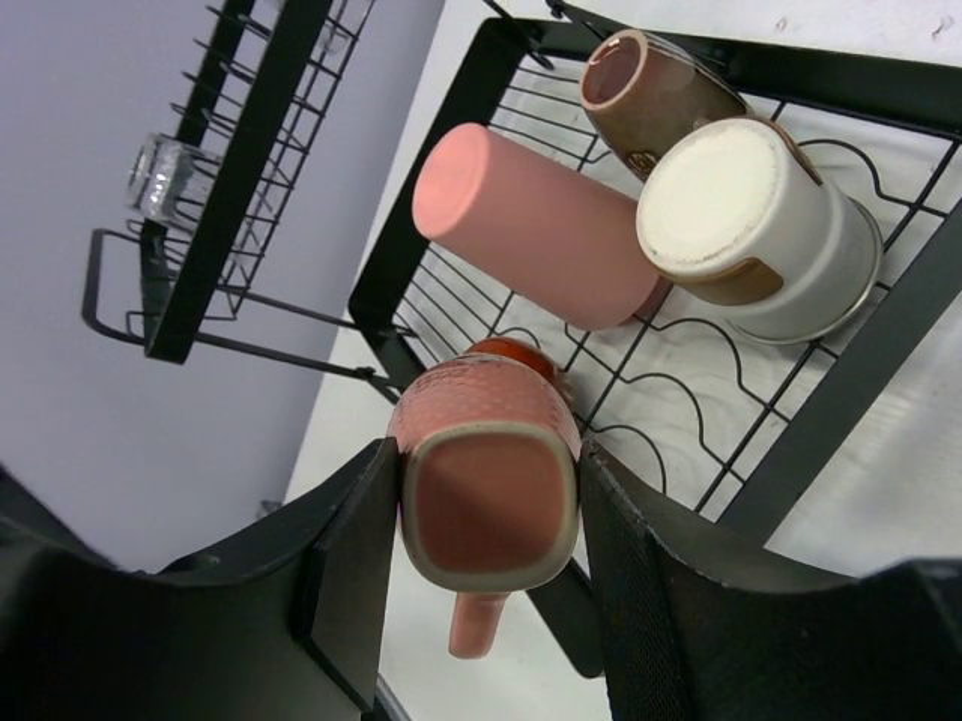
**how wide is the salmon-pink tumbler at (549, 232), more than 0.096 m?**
nope

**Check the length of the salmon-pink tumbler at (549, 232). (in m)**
0.153 m

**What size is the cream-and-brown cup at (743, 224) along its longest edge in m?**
0.106 m

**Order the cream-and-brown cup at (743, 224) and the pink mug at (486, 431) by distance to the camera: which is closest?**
the pink mug

